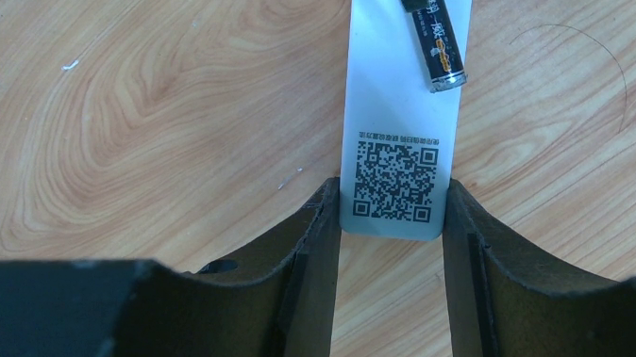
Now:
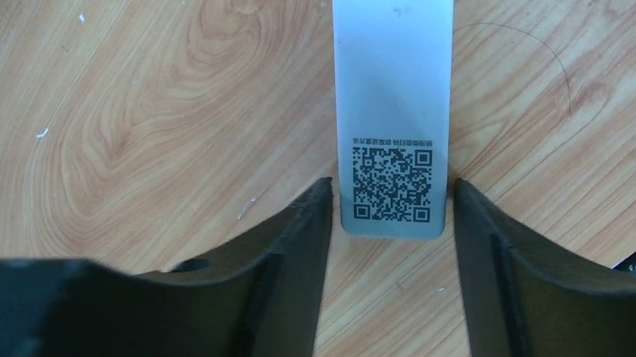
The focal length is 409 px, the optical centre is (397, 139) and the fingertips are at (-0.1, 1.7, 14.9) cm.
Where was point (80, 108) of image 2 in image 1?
[123, 44]
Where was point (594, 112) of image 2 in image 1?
out of view
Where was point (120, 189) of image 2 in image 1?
[149, 140]
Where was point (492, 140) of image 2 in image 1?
[559, 137]
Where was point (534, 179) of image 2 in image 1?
[591, 181]
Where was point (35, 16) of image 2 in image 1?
out of view
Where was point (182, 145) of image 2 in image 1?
[233, 100]
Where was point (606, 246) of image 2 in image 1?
out of view
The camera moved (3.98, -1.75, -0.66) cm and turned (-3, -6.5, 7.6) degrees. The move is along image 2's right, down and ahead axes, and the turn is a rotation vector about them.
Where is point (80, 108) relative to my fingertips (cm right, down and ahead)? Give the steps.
Match in image 1: (123, 44)
Lens distortion: small
Without the rotation = (123, 44) rotated by (3, 6.5, -7.6) degrees = (172, 61)
Shift in x = 172 − 80 = 92 px
Pixels from centre = 172 − 397 = -225 px
Depth = (focal length × move right − pixels from centre × move ahead) / shift = (409 × 3.98 − (-225) × (-0.66)) / 92 = (1627.82 − 148.5) / 92 = 1479.32 / 92 = 16.1 cm
Right of the camera = (x − centre x) × depth / focal length = (80 − 397) × 16.1 / 409 = -12.5 cm
Down from the camera = (y − centre y) × depth / focal length = (108 − 139) × 16.1 / 409 = -1.2 cm
From the fingertips = (right, down, depth) − fingertips = (-12.5, -1.2, 16.1) − (-0.1, 1.7, 14.9) = (-12.4, -2.9, 1.2) cm
Between the fingers? no
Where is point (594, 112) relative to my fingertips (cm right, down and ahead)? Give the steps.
Match in image 1: out of view, so can't triangulate
Depth by eye ≈ 13.9 cm
Right of the camera = (x − centre x) × depth / focal length = (594 − 397) × 13.9 / 409 = 6.7 cm
Down from the camera = (y − centre y) × depth / focal length = (112 − 139) × 13.9 / 409 = -0.9 cm
From the fingertips = (right, down, depth) − fingertips = (6.7, -0.9, 13.9) − (-0.1, 1.7, 14.9) = (6.8, -2.6, -1.0) cm
Between the fingers? no
